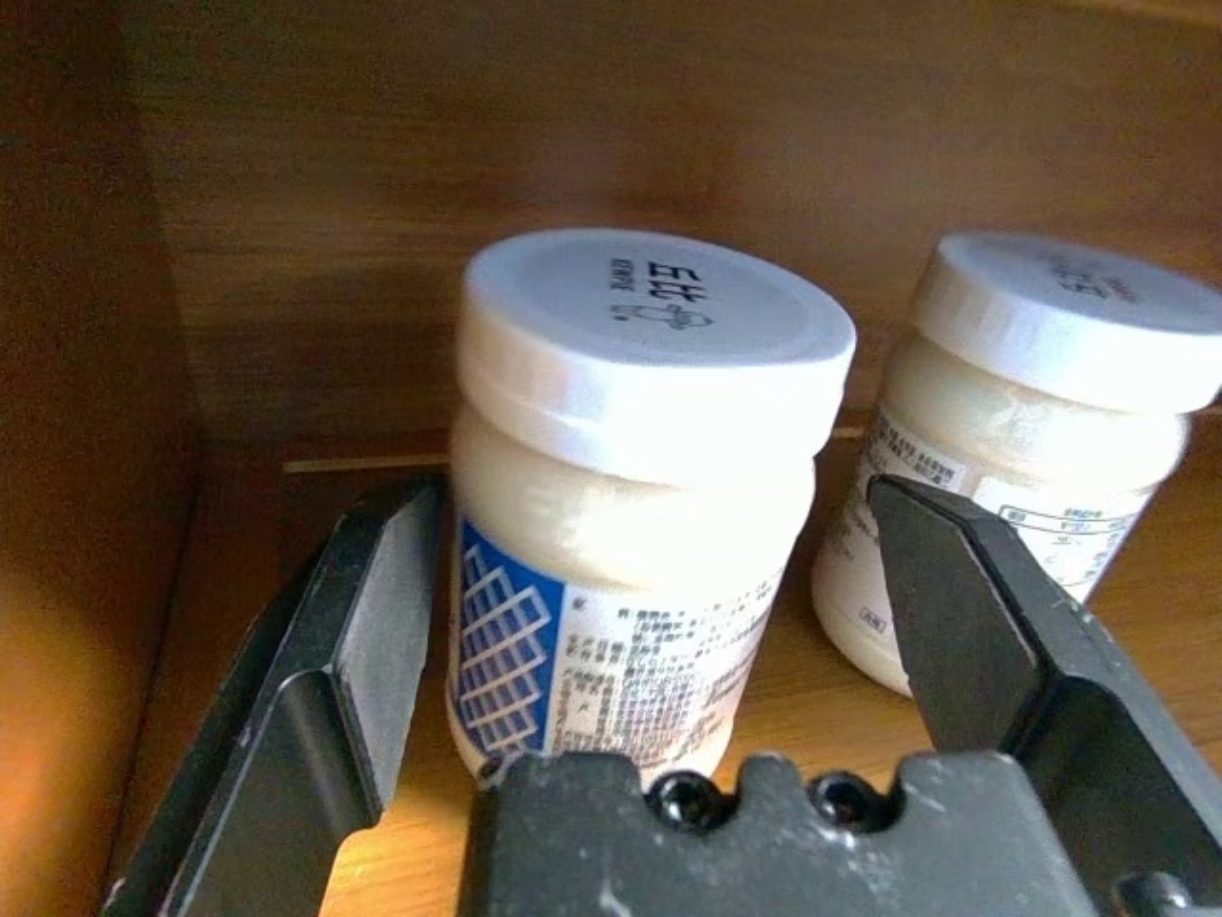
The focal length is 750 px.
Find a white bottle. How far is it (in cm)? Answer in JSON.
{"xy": [652, 381], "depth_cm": 8.9}
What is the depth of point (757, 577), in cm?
11.3
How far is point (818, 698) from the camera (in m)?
0.177
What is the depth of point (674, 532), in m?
0.101
